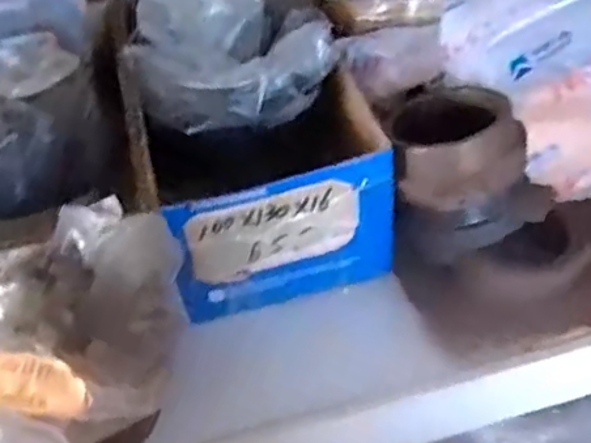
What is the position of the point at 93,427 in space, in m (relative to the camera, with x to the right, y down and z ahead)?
(-0.096, 0.097, 0.363)

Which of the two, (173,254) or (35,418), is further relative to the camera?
(173,254)

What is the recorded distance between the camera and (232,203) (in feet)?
1.348

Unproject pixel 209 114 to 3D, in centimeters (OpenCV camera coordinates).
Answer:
(-5.2, -6.5, 46.0)

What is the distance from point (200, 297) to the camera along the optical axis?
453 mm

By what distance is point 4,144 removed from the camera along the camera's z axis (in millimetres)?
411

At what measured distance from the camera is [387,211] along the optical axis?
0.446m

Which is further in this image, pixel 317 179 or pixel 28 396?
pixel 317 179

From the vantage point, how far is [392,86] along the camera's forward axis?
496 millimetres

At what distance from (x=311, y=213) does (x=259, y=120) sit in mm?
74

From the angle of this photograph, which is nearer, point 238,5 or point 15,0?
point 238,5

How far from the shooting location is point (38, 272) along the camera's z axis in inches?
14.85

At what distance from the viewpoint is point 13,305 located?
14.06 inches

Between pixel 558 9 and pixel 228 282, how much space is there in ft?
0.844

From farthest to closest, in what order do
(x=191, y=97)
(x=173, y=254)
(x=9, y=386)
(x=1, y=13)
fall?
(x=1, y=13), (x=191, y=97), (x=173, y=254), (x=9, y=386)

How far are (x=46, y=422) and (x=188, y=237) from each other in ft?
0.394

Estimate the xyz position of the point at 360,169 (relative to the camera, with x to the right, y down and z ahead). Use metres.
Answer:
(0.035, -0.029, 0.419)

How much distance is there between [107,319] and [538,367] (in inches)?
10.18

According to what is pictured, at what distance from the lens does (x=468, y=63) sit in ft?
1.564

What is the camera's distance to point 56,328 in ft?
1.199

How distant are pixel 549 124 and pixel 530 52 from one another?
5.2 cm

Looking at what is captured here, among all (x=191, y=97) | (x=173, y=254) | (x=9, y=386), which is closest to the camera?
(x=9, y=386)

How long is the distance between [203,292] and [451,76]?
208 millimetres
